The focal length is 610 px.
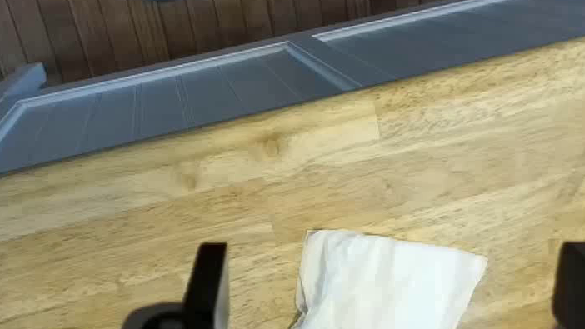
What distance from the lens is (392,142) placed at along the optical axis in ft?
1.618

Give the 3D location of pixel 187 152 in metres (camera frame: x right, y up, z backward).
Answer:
(-0.079, 0.009, -0.460)

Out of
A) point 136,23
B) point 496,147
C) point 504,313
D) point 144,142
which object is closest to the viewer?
point 144,142

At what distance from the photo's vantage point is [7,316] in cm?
47.0

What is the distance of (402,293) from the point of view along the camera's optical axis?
53.9 cm

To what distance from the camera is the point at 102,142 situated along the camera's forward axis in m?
0.523

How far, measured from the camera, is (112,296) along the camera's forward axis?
1.588 feet

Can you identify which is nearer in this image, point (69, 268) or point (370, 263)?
point (69, 268)

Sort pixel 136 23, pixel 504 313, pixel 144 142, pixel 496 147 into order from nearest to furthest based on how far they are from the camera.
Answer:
pixel 144 142, pixel 496 147, pixel 504 313, pixel 136 23

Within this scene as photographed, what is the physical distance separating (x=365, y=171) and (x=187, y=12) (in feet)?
2.963

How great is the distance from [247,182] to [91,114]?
0.275m

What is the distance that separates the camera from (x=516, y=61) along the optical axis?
494mm

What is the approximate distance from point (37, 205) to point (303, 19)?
0.991 meters

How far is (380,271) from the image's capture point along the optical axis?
52.7 centimetres

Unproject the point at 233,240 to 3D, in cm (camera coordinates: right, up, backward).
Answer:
(-4.8, -6.2, -49.2)

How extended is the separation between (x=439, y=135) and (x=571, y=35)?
0.147 m

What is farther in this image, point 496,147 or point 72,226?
point 496,147

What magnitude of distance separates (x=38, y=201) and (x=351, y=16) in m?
1.041

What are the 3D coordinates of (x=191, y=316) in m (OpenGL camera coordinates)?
(-0.020, -0.030, -0.119)

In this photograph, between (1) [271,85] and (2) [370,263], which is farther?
(1) [271,85]

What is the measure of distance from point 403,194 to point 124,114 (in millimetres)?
298

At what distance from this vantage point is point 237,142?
0.466 meters

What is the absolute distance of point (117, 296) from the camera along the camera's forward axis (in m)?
0.485
